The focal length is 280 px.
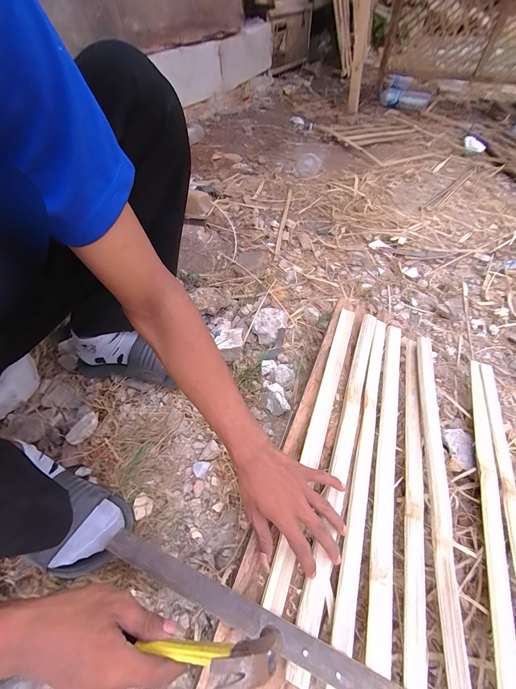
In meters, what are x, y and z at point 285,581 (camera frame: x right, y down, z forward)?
(0.033, 0.288, 0.341)

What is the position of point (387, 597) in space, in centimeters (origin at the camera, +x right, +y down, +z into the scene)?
(15.6, 30.4, 33.7)

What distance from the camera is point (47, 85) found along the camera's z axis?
0.17 meters

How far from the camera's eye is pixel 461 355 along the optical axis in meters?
0.64

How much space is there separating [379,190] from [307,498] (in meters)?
1.29

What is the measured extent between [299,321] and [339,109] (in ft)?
7.10

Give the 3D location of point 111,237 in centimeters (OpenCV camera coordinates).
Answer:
(-12.7, -9.3, 24.3)

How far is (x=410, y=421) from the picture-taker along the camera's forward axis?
0.47 metres

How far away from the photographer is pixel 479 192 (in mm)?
1304

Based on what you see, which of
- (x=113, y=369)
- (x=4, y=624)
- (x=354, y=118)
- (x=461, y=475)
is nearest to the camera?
(x=4, y=624)

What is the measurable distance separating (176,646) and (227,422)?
0.667ft

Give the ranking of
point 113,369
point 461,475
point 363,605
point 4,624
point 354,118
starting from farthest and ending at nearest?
point 354,118 → point 113,369 → point 461,475 → point 363,605 → point 4,624

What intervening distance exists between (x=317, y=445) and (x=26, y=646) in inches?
14.05

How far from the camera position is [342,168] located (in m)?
1.34

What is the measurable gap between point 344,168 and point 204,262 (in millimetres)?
990

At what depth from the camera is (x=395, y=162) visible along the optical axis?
4.573 feet

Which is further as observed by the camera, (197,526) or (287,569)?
(197,526)

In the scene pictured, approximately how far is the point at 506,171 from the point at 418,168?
505 mm

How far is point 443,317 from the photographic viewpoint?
2.304 ft

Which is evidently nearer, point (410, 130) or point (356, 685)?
point (356, 685)

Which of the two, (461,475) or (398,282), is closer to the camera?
(461,475)

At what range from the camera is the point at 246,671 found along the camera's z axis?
0.22 meters

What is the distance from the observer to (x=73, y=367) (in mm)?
586
